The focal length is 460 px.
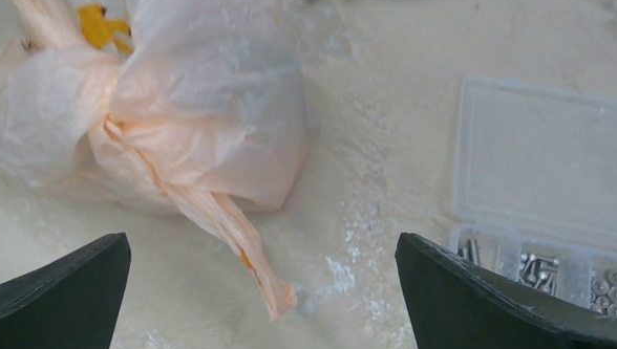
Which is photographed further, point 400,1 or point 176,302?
point 400,1

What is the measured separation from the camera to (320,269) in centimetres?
39.3

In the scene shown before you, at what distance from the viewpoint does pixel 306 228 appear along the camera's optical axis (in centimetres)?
40.0

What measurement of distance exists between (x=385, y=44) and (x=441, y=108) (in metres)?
0.080

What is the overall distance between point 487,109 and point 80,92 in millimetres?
341

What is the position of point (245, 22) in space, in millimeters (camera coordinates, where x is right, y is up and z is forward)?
(-42, 101, 297)

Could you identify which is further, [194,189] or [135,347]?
[135,347]

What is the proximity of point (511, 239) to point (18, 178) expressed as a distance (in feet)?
1.254

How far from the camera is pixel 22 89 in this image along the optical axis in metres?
0.262

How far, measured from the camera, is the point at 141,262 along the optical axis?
0.390 metres

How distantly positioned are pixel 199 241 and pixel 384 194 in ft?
0.549

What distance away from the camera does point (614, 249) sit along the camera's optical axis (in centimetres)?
40.1

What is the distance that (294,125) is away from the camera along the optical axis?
0.323 metres

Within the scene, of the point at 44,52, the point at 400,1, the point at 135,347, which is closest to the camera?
the point at 44,52

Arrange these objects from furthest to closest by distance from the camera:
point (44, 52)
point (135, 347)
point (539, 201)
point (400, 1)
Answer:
point (400, 1)
point (539, 201)
point (135, 347)
point (44, 52)

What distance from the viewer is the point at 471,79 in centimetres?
43.3

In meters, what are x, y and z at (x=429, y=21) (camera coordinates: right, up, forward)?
(0.115, 0.147, 0.445)

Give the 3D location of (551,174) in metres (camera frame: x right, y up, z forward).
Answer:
(0.211, 0.000, 0.415)

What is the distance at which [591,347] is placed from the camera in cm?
6.4

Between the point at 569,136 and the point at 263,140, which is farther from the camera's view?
the point at 569,136

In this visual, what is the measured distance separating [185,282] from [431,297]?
1.004ft

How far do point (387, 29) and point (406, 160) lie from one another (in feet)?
0.427

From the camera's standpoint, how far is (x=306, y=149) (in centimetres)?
37.6
